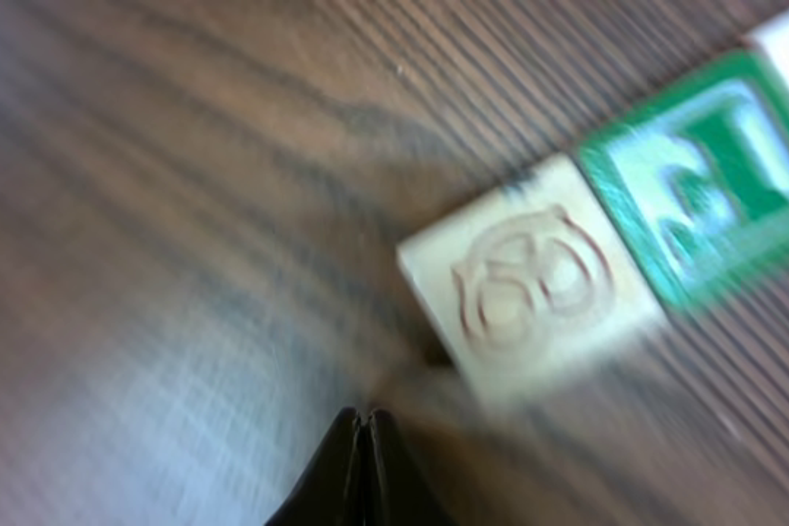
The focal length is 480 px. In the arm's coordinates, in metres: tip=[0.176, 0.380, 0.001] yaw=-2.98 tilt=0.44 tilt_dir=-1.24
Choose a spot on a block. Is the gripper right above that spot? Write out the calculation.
Block: pixel (534, 292)
Going straight down, the gripper lands at: (365, 418)
Offset right in the image ~ 0.028 m
Offset up in the image ~ 0.030 m
Image right, in the arm's axes = (cos(yaw), sin(yaw)) = (cos(-2.98), sin(-2.98)) = (-0.987, -0.161)
Image up, in the arm's axes = (-sin(yaw), cos(yaw)) = (0.161, -0.987)
Move = offset right * image right + offset up * image up = 0.028 * (-0.987, -0.161) + 0.030 * (0.161, -0.987) = (-0.023, -0.034) m
New position = tip + move = (0.176, 0.380) + (-0.023, -0.034) = (0.153, 0.346) m
Distance to move = sqrt((-0.023)**2 + (-0.034)**2) = 0.041 m
Lined up (within 0.02 m)? 0.041 >= 0.02, so no
